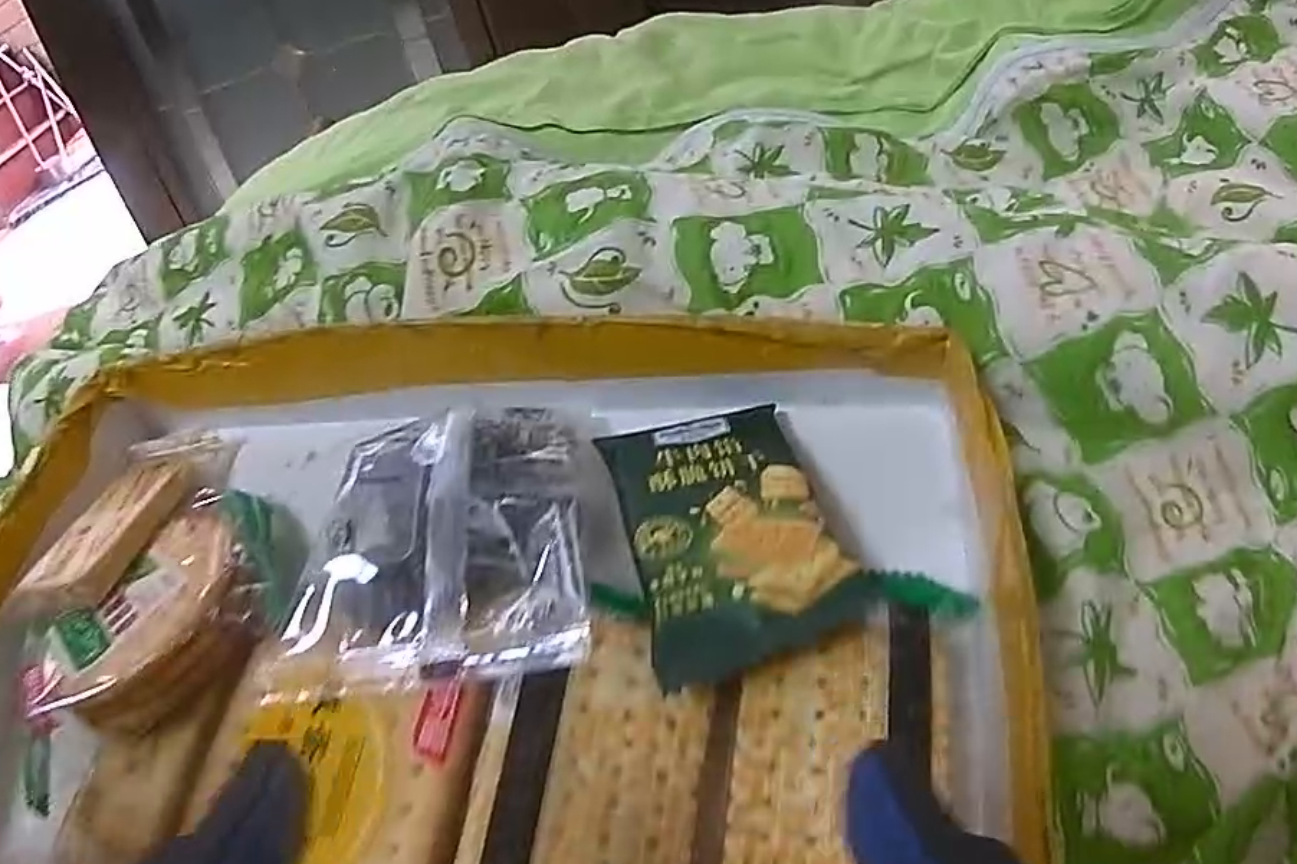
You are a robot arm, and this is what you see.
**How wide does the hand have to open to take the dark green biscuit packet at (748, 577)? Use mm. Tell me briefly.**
45 mm wide.

